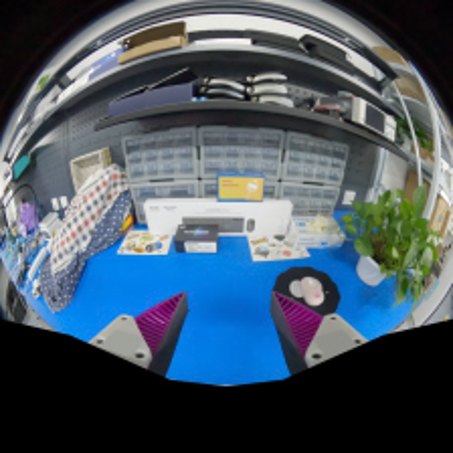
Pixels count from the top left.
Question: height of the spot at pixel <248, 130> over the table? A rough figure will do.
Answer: About 38 centimeters.

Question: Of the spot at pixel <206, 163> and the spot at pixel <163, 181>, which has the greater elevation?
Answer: The spot at pixel <206, 163>.

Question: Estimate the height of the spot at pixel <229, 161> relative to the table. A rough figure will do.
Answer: About 27 centimeters.

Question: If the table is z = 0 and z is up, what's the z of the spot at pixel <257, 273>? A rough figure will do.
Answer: About 0 centimeters.

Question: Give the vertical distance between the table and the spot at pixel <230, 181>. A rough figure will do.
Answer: About 22 centimeters.

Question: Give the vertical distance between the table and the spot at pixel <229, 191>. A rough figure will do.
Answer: About 18 centimeters.

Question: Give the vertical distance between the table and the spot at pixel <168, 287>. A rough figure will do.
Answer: About 0 centimeters.

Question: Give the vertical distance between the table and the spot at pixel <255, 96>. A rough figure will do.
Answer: About 50 centimeters.

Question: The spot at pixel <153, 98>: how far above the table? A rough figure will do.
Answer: About 50 centimeters.

